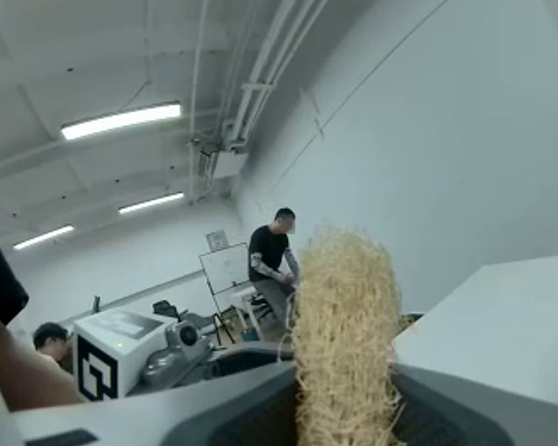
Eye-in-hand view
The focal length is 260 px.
Which of the point at (182, 122) and the point at (380, 239) is at the front, depth-wise?
The point at (380, 239).
How much distance separates the camera from the point at (468, 89)?
Approximately 3.7 feet.
Depth estimate for the point at (304, 50), please.
Approximately 8.0 feet.
Find out if the point at (245, 153) is farther than 20 feet from the camera
No.
Length of the straight line joining the point at (468, 89) and the point at (380, 239)?
Approximately 4.7 feet.
Depth reading at the point at (275, 323)?
Approximately 13.5 feet.
